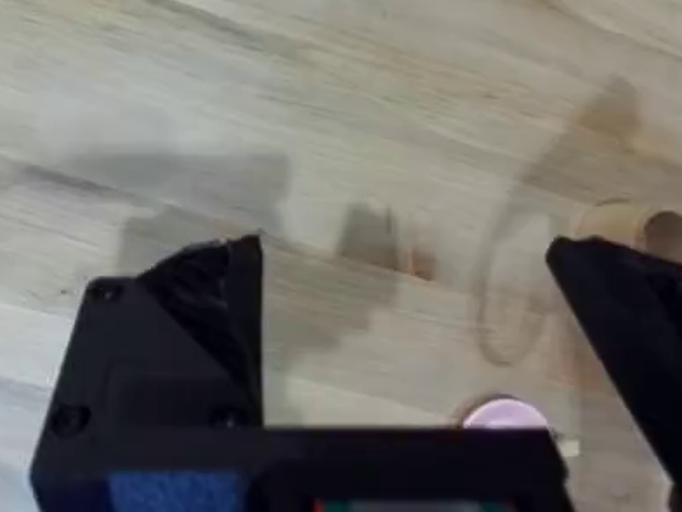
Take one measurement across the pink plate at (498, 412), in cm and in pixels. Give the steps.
Actual size ≈ 5.7 cm
Edges: (467, 413), (542, 413)
Size in pixels = 542 - 467 = 75 px
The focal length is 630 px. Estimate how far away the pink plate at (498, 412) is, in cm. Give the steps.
Depth = focal length × actual size / size in pixels = 630 × 5.7 / 75 = 47.9 cm
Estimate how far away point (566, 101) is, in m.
0.489
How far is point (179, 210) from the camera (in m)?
0.438
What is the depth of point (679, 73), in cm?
50.6
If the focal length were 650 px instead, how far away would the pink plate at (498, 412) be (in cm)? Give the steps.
Depth = focal length × actual size / size in pixels = 650 × 5.7 / 75 = 49.4 cm
